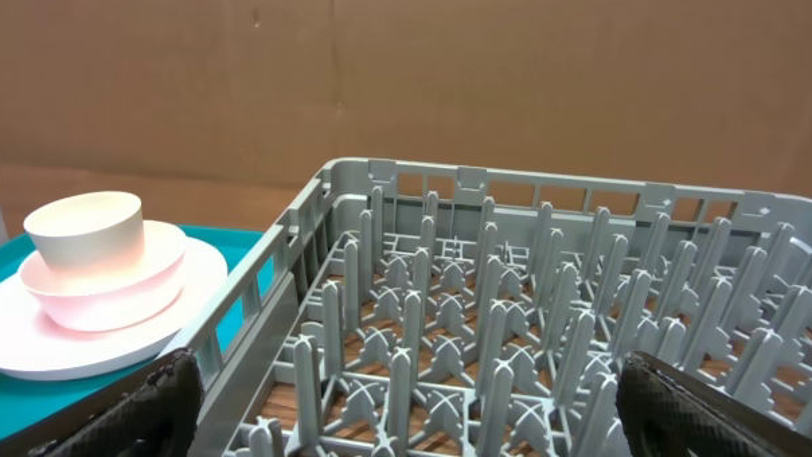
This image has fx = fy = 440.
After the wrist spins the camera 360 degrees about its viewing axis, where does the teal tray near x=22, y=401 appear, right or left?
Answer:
left
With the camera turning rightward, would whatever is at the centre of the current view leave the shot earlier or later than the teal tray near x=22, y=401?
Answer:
later
